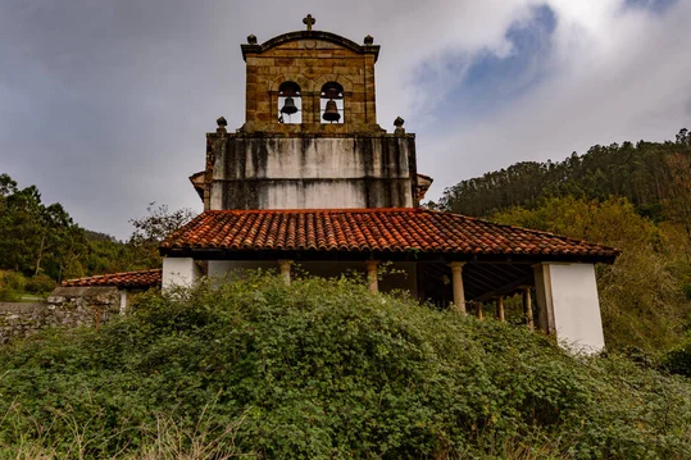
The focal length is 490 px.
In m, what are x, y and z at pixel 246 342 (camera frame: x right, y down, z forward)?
(-1.11, 1.26, 5.49)

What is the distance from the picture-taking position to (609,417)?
5301 mm

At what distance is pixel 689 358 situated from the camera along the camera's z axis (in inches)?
512

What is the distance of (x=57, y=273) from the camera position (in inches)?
1481

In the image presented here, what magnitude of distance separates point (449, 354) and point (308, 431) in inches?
95.1

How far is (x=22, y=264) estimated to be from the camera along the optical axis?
116 feet

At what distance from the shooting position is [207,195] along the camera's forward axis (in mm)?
12647

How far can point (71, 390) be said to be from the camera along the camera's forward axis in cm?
494

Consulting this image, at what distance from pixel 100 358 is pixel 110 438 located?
83.0 inches

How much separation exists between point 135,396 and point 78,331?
9.77ft

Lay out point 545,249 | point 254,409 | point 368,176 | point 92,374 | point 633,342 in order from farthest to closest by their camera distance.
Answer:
point 633,342, point 368,176, point 545,249, point 92,374, point 254,409

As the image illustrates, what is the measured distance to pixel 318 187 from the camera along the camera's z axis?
12743 millimetres

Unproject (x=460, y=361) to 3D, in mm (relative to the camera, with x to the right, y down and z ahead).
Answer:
(1405, 1609, 6046)

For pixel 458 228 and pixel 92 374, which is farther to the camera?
pixel 458 228

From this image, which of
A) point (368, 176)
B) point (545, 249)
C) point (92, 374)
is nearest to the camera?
point (92, 374)

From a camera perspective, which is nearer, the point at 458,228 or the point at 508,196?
the point at 458,228

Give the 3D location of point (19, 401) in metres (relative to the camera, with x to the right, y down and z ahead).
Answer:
(-3.19, 1.68, 4.74)

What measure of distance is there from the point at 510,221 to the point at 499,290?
21.0 meters

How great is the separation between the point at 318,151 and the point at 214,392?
28.7ft

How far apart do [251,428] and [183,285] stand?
5493 mm

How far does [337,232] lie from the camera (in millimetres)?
10624

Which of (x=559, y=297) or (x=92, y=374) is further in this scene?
(x=559, y=297)

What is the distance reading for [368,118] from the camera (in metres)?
13.2
